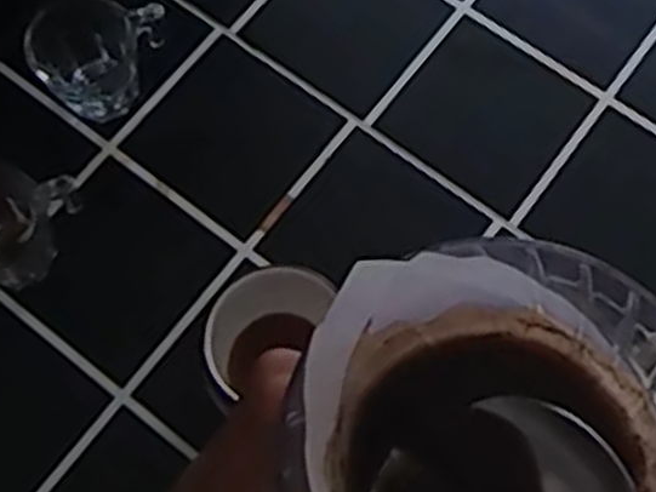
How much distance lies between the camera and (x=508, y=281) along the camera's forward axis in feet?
0.878

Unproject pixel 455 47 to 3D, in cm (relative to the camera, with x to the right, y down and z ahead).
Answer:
(7.5, -11.7, 56.1)

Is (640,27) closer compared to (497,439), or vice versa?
(497,439)

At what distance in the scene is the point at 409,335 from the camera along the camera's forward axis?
0.276 metres

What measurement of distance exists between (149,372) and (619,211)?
27.0 centimetres

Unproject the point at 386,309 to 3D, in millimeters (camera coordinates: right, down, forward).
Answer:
(16, 17, 263)

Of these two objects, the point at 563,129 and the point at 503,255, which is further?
the point at 563,129

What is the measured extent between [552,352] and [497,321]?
1.9 cm

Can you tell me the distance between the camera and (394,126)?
1.800ft

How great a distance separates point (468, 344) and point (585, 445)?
4.5cm

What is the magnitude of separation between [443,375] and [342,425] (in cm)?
3.7

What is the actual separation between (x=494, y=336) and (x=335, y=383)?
5.3 cm

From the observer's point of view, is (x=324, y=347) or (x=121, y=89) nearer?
(x=324, y=347)

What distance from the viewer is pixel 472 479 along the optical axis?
11.10 inches

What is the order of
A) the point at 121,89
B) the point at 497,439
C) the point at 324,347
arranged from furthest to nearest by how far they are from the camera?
the point at 121,89 > the point at 497,439 > the point at 324,347

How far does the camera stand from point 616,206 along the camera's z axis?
536 millimetres

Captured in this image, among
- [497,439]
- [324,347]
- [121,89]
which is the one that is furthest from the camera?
[121,89]

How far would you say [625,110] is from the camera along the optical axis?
55.1 centimetres

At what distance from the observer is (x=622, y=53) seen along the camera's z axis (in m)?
0.564

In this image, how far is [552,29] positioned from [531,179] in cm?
9.8

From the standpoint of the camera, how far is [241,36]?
1.842 feet

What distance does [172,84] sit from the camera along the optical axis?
0.557 metres

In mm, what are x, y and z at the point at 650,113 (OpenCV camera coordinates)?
(185, -76, 552)
